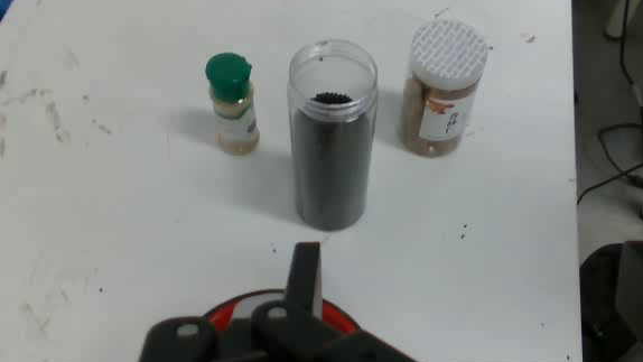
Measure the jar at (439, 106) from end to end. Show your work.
Real span ~ 12.7 cm
Edges: (432, 155), (454, 20)
Span in the image = sqrt((454 - 432)**2 + (155 - 20)**2) = 137 px
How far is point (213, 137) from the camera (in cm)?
64.2
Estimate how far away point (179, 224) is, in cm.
59.4
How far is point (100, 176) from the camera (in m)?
0.614
